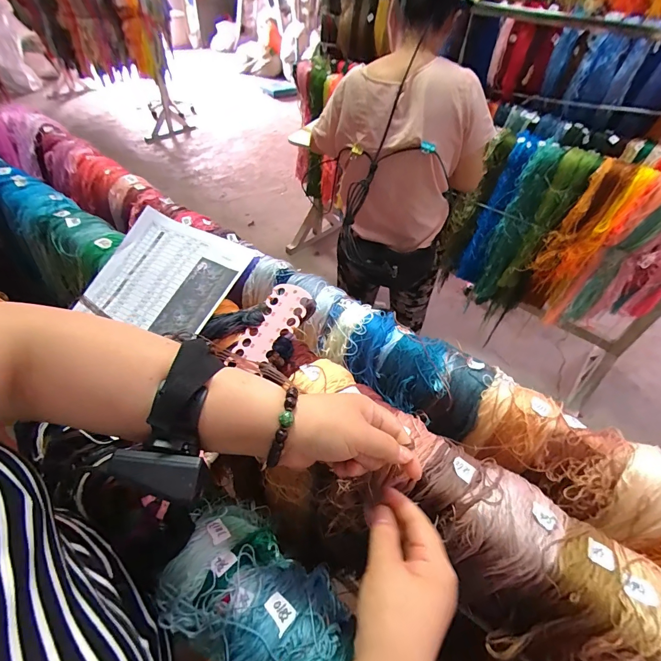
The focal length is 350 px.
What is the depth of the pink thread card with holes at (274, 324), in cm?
43.4
